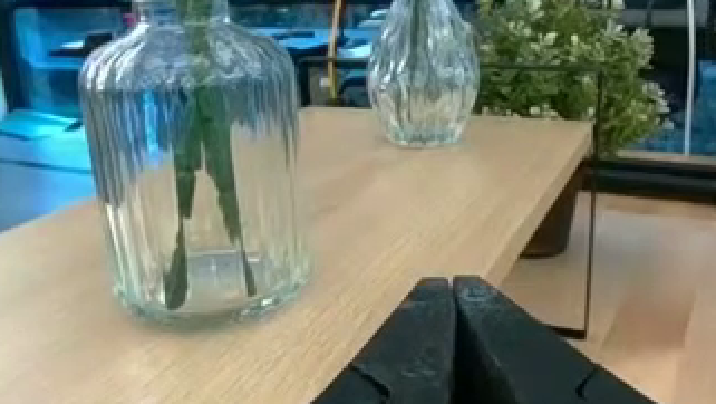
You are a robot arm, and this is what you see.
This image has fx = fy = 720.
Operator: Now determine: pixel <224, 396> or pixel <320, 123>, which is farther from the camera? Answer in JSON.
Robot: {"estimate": "pixel <320, 123>"}
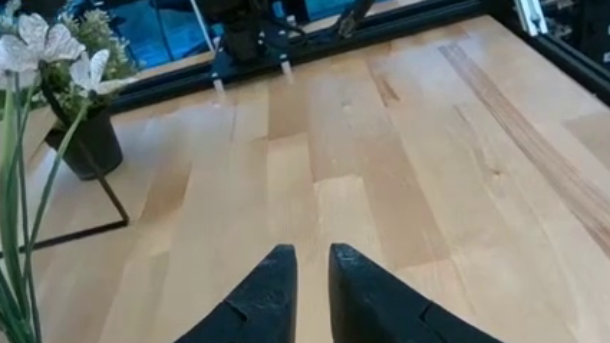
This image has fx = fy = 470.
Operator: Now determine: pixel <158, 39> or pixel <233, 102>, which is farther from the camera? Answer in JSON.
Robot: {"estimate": "pixel <158, 39>"}
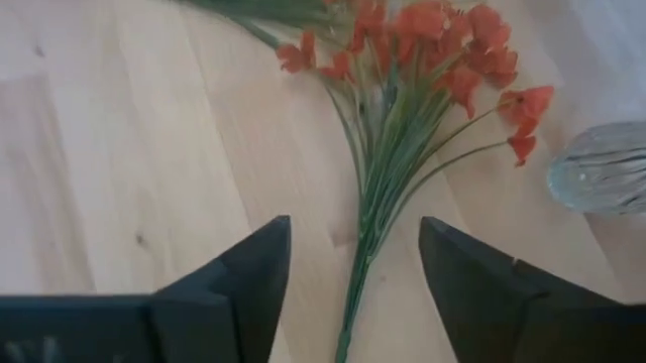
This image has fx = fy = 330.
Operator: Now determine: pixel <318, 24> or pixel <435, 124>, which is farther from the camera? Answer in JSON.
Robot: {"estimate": "pixel <318, 24>"}
